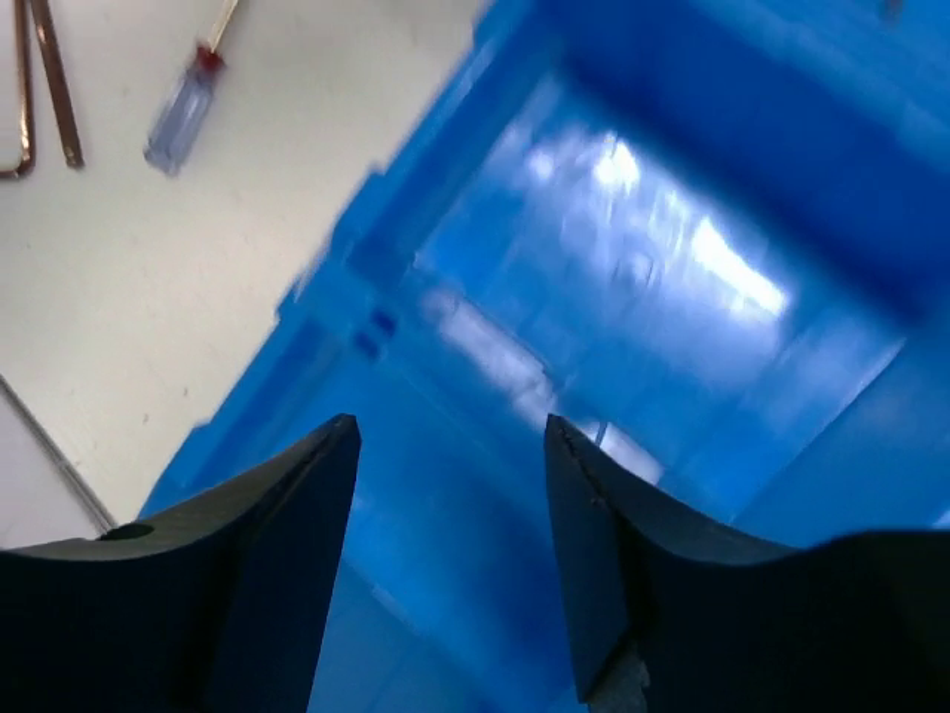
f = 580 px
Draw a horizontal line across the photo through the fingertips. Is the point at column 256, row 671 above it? No
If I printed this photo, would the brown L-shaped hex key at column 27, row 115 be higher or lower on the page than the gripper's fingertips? Higher
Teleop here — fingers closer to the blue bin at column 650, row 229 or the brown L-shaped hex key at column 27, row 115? The blue bin
